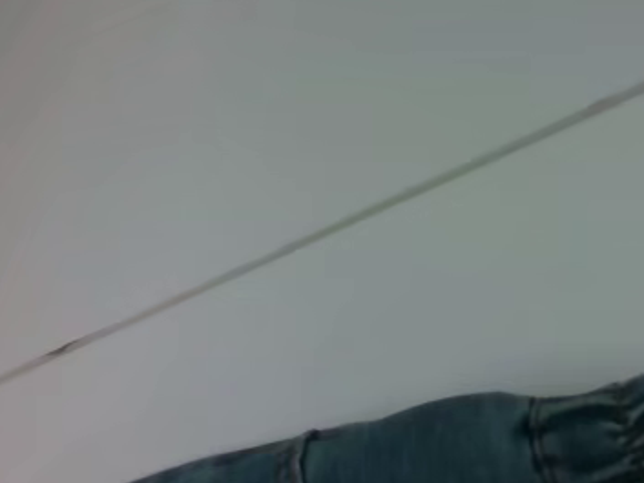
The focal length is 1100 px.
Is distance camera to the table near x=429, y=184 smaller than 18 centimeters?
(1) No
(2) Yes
1
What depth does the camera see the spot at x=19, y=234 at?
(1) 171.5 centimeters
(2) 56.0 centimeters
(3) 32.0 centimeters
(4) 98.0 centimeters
2
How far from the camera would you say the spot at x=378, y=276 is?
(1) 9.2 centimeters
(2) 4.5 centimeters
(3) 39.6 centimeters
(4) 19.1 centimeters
3
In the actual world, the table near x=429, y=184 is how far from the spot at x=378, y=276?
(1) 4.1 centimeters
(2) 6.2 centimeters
1
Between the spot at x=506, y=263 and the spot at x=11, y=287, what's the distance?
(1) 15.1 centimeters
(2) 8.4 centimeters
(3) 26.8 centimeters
3
